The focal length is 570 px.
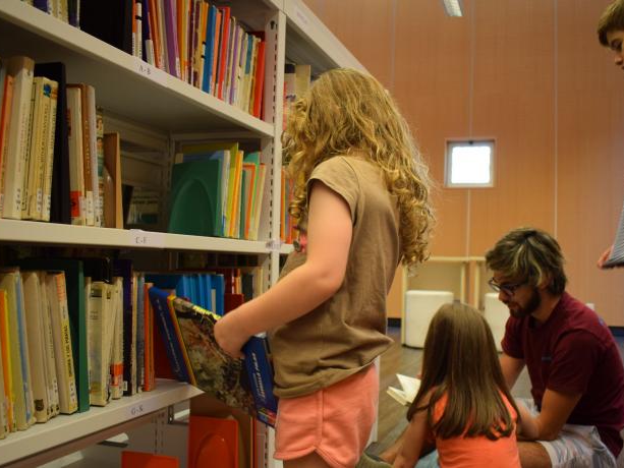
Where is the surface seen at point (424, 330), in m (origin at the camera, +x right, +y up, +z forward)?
(1.01, -0.86, 5.00)

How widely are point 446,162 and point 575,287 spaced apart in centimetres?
198

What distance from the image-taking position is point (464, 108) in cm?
633

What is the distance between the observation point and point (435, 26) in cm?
648

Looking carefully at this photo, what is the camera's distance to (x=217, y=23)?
1.52 m

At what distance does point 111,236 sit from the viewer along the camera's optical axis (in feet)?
3.74

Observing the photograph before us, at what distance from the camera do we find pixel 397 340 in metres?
5.50

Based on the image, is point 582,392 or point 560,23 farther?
point 560,23

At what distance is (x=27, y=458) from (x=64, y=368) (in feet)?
0.53

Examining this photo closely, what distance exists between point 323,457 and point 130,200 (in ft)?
3.71

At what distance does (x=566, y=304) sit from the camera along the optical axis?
1.55 meters

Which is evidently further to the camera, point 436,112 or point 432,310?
point 436,112

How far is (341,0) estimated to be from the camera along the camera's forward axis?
676cm

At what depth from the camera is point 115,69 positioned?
1192mm

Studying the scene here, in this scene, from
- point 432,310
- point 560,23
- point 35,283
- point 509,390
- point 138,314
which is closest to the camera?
point 35,283

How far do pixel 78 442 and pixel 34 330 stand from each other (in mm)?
278

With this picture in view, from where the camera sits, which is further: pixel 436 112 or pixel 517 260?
pixel 436 112

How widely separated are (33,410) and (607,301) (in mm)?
6067

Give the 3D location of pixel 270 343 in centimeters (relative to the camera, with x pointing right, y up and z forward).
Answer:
(-7, -20, 104)

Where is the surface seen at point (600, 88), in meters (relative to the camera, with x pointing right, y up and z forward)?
(3.14, 1.59, 5.97)

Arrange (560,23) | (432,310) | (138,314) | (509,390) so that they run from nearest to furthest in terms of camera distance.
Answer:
1. (138,314)
2. (509,390)
3. (432,310)
4. (560,23)

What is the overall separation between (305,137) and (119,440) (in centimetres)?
159

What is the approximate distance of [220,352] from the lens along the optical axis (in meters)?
1.10
